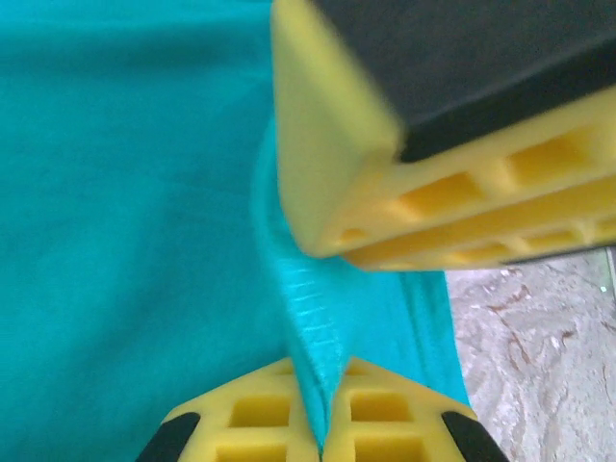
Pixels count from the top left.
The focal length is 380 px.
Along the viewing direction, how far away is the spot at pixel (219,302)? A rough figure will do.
Around 5 inches.

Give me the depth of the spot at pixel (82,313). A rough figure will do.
The camera is 4 inches from the spot at pixel (82,313).

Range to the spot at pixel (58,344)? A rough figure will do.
That's 4 inches.

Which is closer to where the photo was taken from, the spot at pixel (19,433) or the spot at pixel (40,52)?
The closer one is the spot at pixel (19,433).

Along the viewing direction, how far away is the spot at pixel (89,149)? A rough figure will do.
Depth: 5 inches.

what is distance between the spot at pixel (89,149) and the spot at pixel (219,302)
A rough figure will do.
Just about 3 inches.

